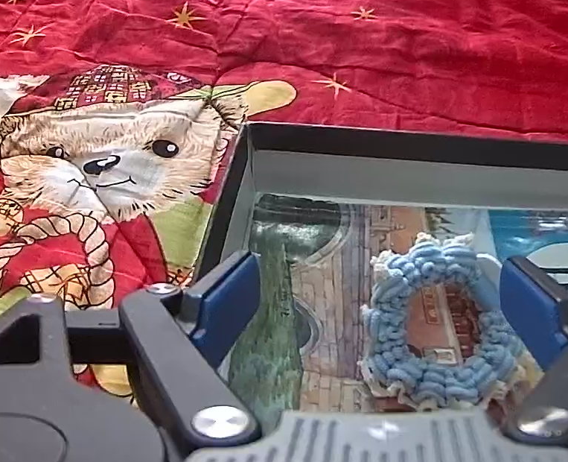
- nearer the camera, pixel (435, 220) or pixel (299, 105): pixel (435, 220)
- direct distance pixel (170, 88)–pixel (517, 289) (cm): 25.7
- direct distance the tray at pixel (510, 152)–pixel (56, 290) (cm): 20.8
